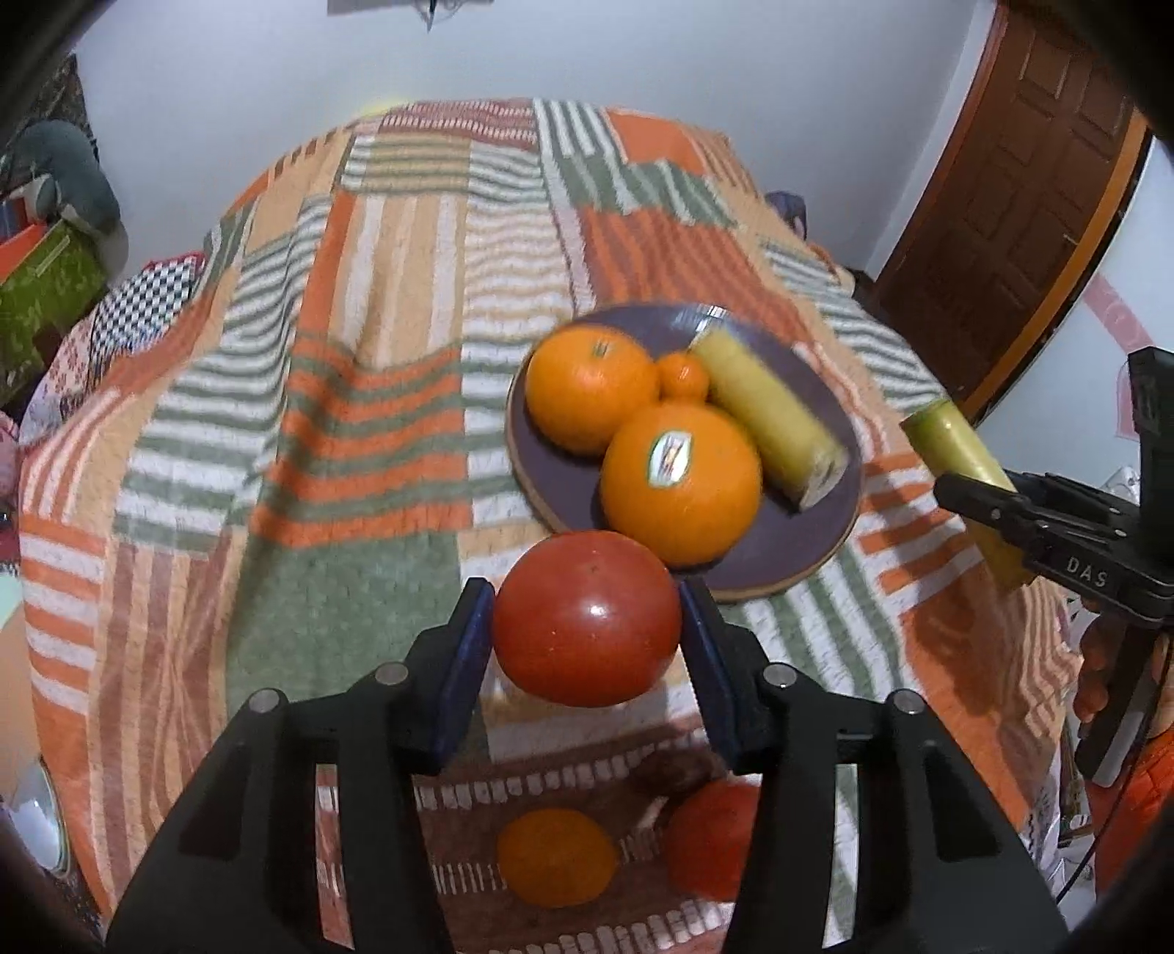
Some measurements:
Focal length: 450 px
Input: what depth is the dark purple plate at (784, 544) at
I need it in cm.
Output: about 20 cm
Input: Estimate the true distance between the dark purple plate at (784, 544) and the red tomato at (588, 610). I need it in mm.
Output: about 138 mm
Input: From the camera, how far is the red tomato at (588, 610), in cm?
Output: about 10 cm
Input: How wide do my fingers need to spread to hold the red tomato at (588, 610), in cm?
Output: about 5 cm
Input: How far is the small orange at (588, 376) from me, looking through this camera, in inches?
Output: about 8 in
